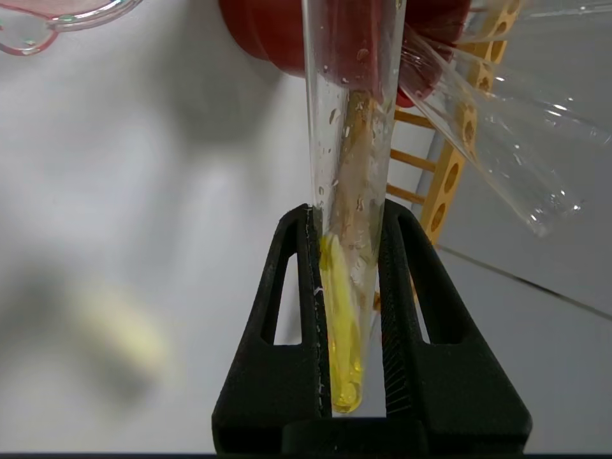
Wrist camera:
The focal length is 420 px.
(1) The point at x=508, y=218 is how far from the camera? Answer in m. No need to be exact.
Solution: The point at x=508, y=218 sits about 0.46 m away.
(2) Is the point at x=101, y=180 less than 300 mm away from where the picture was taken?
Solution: Yes.
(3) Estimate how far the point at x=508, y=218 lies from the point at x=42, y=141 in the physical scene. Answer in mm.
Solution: Estimated: 446 mm.
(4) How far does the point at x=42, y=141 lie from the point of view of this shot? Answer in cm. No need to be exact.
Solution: Around 15 cm.
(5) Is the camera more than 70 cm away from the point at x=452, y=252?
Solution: No.
